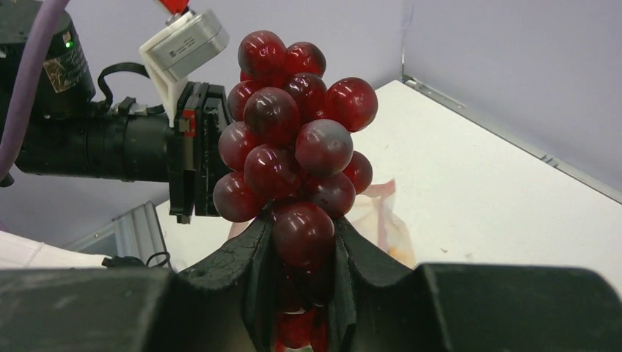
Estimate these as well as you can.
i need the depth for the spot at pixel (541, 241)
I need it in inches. 19.7 inches from the camera.
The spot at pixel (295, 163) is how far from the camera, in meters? Its depth is about 0.115 meters.
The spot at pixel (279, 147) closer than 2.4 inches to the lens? Nope
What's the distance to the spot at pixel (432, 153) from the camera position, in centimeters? I'd say 67.2 centimeters.
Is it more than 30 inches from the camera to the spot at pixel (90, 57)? Nope
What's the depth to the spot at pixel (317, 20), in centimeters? 68.4 centimeters, roughly.
